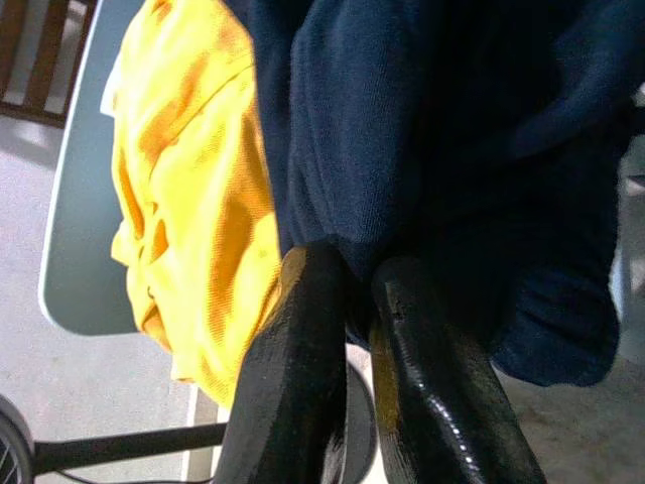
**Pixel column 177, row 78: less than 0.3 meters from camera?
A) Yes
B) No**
A) Yes

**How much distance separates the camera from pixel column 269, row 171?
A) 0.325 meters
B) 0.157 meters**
B) 0.157 meters

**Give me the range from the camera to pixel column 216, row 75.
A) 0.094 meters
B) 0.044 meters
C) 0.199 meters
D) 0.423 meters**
C) 0.199 meters

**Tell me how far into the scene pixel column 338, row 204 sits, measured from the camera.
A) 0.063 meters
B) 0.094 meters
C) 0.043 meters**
B) 0.094 meters

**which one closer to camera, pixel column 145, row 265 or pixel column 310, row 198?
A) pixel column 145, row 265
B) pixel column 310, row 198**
B) pixel column 310, row 198

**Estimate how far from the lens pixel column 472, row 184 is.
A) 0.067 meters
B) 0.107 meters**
B) 0.107 meters

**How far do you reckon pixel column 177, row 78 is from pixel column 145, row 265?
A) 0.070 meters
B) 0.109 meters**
B) 0.109 meters

